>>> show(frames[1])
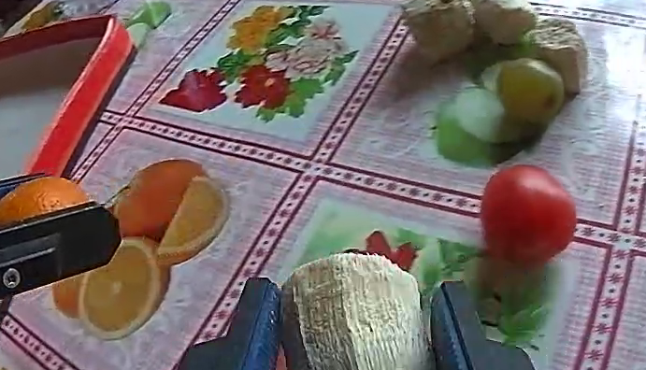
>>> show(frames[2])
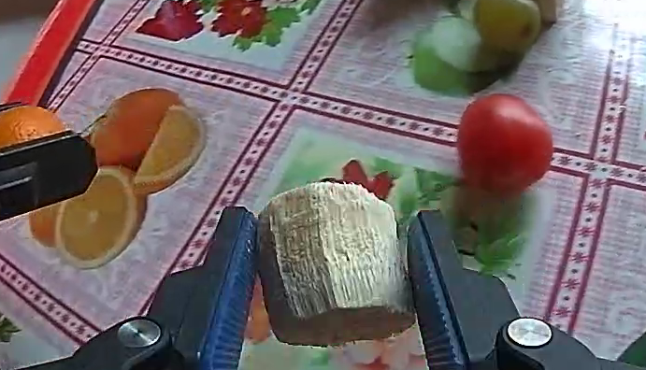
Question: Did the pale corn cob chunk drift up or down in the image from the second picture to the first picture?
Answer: Down.

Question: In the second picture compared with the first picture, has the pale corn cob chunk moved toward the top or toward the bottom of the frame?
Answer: Toward the top.

